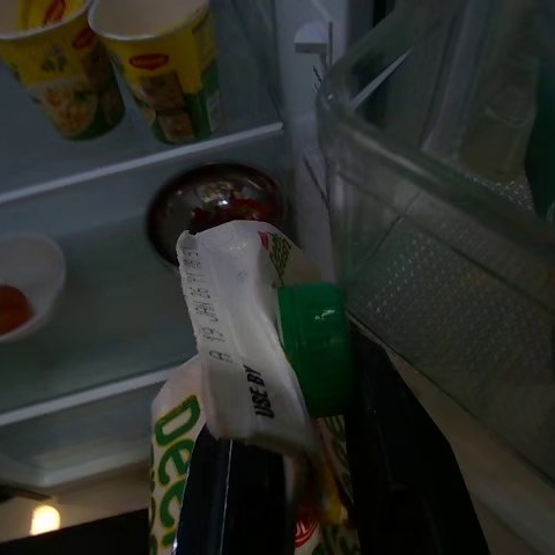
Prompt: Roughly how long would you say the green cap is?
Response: 0.9 inches

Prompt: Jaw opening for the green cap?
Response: 0.4 inches

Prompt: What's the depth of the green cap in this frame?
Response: 3.2 inches

